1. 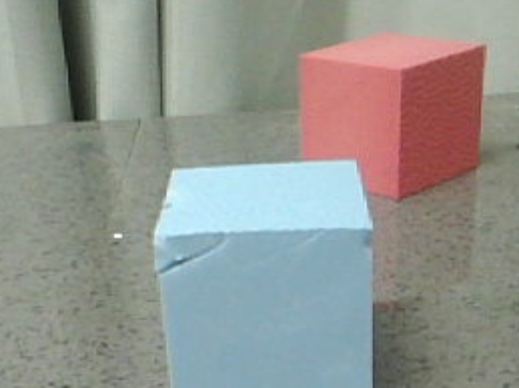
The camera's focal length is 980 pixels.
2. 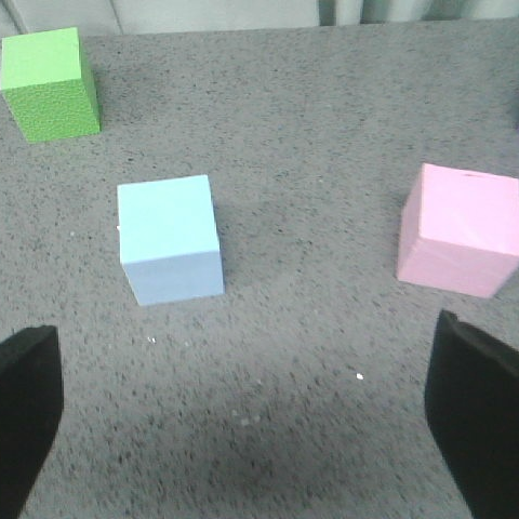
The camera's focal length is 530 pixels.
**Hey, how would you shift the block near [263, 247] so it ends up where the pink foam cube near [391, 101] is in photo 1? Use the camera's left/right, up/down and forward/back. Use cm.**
6.9 to the right; 7.9 up; 16.5 forward

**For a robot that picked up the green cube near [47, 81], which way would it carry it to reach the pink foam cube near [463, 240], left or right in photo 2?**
right

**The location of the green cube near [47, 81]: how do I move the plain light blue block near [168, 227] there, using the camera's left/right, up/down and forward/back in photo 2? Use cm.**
10.0 to the left; 11.0 up; 7.1 forward

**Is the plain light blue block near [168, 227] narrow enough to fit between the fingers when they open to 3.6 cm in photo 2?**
no

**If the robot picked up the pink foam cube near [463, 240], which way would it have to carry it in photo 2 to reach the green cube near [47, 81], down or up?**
up

